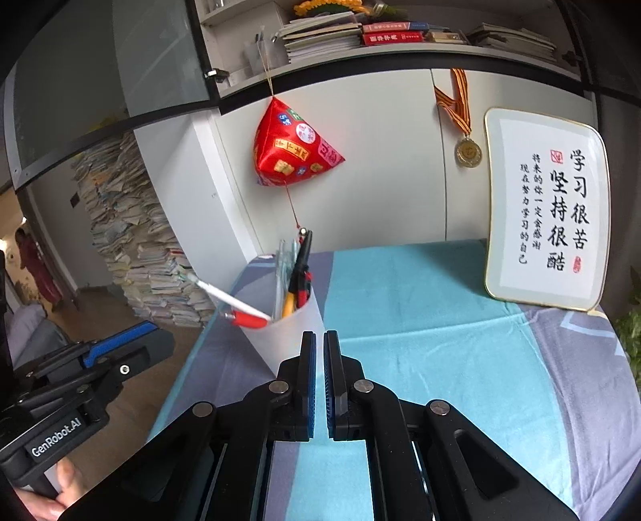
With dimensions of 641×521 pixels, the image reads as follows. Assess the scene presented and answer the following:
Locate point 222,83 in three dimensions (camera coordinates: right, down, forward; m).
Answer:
(-0.255, -0.505, 0.475)

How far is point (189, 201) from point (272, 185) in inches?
9.88

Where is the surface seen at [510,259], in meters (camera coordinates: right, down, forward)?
(0.226, -0.018, 0.226)

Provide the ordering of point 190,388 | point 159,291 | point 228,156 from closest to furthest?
point 190,388, point 228,156, point 159,291

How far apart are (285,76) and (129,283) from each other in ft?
4.353

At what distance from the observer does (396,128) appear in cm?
43.9

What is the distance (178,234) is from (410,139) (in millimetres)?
684

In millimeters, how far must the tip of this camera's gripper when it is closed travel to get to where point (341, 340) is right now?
143

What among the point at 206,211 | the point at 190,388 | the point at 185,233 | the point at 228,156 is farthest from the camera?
the point at 185,233

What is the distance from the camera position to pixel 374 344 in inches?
9.86

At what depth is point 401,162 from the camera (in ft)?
1.588

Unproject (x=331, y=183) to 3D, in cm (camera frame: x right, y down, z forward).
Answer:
(3.0, -21.1, 55.2)

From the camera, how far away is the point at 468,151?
0.413 m

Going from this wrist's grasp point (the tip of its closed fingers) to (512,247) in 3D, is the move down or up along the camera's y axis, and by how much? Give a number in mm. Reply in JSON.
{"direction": "up", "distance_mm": 68}

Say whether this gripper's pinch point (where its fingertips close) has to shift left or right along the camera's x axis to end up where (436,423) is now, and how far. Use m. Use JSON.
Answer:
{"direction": "right", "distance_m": 0.035}

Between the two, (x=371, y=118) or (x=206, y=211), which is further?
(x=206, y=211)

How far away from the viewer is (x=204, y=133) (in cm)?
48.4

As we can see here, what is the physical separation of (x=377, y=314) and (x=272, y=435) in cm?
23.3

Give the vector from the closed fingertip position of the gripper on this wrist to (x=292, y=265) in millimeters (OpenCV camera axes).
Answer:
(-24, -44, 88)

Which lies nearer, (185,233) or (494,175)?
(494,175)

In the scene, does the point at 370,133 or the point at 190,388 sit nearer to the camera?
the point at 190,388

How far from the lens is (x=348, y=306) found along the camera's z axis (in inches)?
12.05

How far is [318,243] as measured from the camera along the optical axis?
26.16 inches

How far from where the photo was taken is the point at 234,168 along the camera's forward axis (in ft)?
1.867

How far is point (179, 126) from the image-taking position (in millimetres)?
451

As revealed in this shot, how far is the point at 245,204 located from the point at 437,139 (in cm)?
50.7

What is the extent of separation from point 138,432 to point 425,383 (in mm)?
1149
